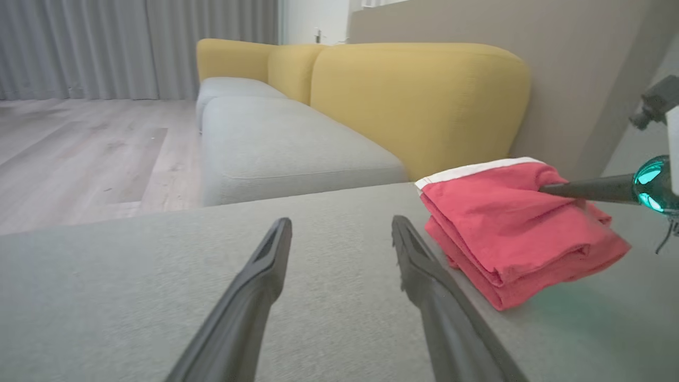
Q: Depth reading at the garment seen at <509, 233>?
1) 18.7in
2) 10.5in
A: 2) 10.5in
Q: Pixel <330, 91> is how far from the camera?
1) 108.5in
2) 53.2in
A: 2) 53.2in
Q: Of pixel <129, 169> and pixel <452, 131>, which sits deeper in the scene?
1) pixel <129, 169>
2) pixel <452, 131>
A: 1) pixel <129, 169>
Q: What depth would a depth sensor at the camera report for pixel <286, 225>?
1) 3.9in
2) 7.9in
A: 1) 3.9in
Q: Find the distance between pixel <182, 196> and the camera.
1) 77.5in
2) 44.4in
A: 2) 44.4in
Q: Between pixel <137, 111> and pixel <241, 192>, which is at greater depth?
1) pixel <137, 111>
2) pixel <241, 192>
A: 1) pixel <137, 111>
